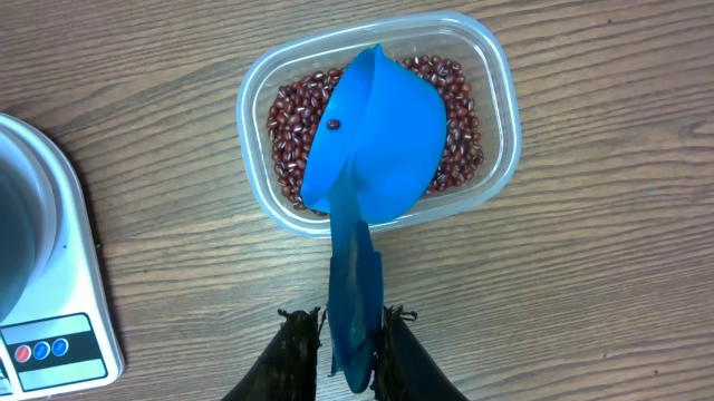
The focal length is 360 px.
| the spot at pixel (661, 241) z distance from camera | 28.6 centimetres |
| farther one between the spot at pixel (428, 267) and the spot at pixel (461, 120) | the spot at pixel (428, 267) |
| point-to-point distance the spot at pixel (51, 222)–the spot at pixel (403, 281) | 25.8 centimetres |
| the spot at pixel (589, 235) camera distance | 28.5 centimetres |
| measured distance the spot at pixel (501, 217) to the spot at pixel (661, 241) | 13.0 centimetres |
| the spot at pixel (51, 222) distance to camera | 25.1 centimetres |
